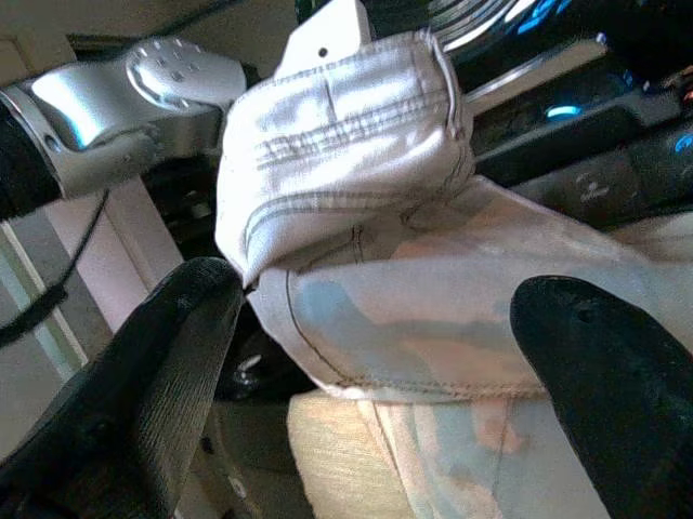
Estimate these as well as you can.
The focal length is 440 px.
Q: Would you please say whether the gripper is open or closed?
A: The gripper is open, with its two fingers spread apart.
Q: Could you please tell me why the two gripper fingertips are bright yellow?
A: They're actually black.
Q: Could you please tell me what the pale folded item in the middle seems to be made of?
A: Woven cotton-like fabric
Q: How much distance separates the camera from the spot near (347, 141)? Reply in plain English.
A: The spot near (347, 141) sits about 16.9 centimetres away.
